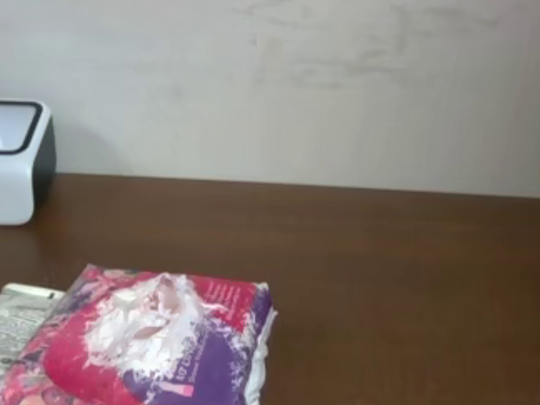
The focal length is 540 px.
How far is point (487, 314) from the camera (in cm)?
42.2
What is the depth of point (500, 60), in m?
0.556
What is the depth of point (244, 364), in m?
0.284
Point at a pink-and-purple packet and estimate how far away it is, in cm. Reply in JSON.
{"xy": [127, 395], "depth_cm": 25.7}
